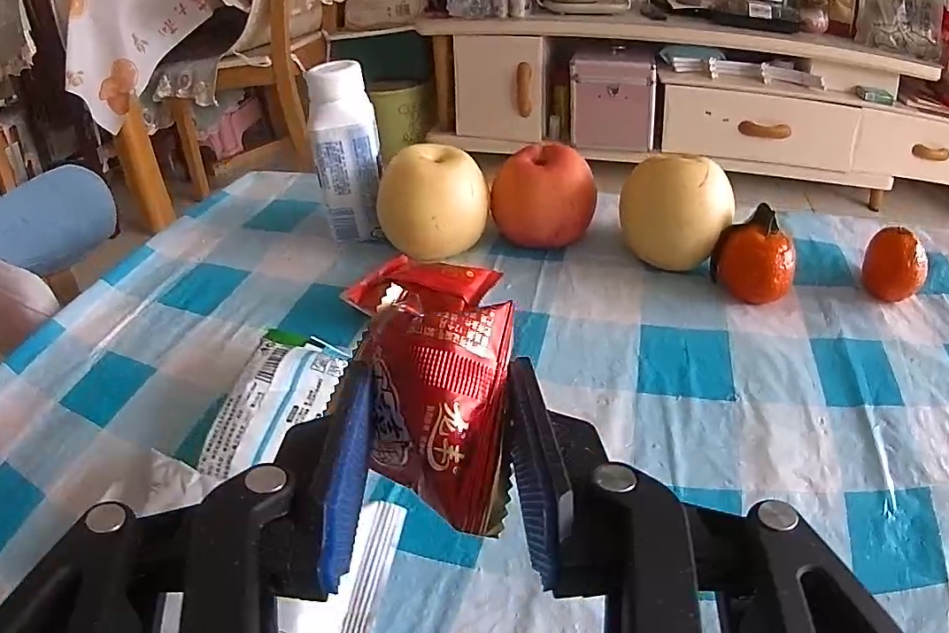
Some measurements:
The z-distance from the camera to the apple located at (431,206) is 35.6 cm.
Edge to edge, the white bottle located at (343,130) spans 4.9 cm.
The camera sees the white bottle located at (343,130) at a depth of 37.0 cm.
